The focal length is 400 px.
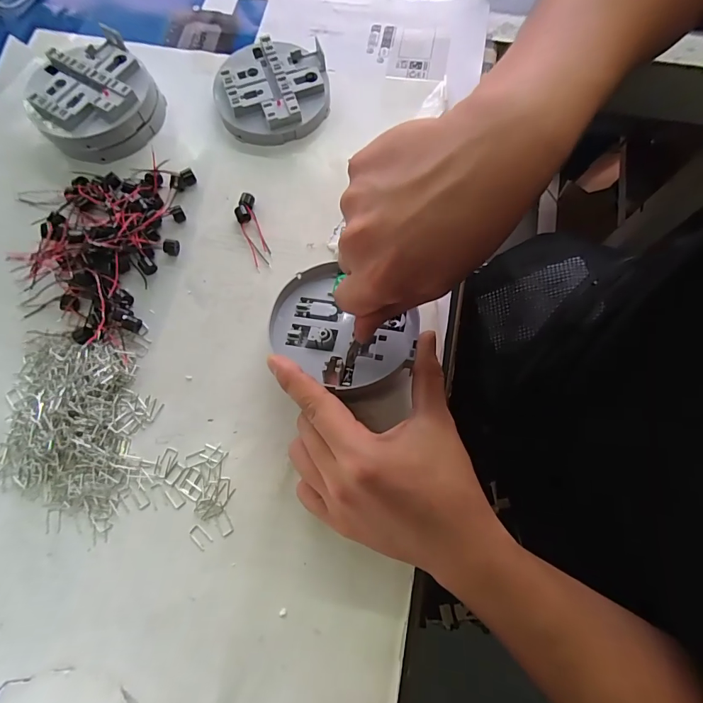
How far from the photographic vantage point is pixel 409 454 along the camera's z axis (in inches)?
8.69

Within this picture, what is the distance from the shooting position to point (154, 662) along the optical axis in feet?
0.808

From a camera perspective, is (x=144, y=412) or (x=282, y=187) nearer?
(x=144, y=412)

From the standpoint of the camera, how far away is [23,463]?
10.91 inches

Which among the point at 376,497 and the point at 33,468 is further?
the point at 33,468

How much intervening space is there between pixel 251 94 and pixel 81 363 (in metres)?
0.264

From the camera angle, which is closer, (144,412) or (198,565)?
(198,565)

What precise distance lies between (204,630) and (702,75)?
62.1 centimetres

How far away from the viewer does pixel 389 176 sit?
19.8cm

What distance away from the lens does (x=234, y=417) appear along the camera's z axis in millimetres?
289

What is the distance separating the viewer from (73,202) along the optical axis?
12.91 inches

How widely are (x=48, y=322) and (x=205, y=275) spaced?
12.4 centimetres

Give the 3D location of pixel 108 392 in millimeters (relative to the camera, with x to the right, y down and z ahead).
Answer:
(-176, 30, 286)

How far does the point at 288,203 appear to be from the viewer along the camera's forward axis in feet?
1.124

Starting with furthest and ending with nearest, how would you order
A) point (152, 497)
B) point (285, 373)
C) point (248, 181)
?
point (248, 181), point (152, 497), point (285, 373)

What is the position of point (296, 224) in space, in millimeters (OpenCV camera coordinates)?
(-47, -108, 335)

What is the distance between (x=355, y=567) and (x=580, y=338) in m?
0.295

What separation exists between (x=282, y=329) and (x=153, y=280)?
122mm

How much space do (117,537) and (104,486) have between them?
0.116 feet

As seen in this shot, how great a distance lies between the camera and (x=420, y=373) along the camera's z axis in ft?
0.832

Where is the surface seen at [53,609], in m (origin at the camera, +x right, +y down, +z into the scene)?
(-0.192, 0.166, 0.255)

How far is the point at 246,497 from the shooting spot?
0.274 m

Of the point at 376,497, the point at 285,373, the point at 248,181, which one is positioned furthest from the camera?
the point at 248,181
